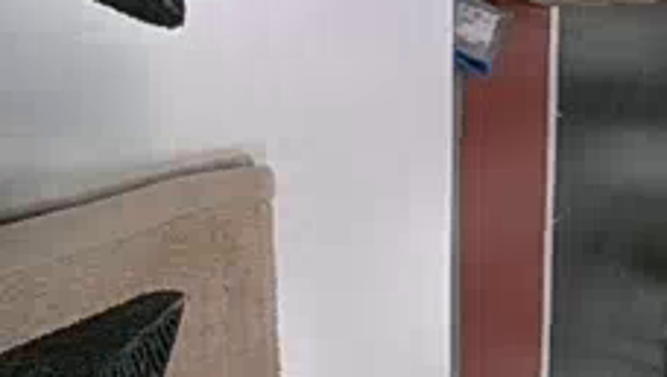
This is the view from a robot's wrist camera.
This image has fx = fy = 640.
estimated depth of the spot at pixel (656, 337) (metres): 5.20
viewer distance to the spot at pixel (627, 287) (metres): 4.30
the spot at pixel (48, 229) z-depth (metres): 0.25
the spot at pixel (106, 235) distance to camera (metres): 0.27
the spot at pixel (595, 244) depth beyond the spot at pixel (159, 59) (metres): 3.31
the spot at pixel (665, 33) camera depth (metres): 4.71
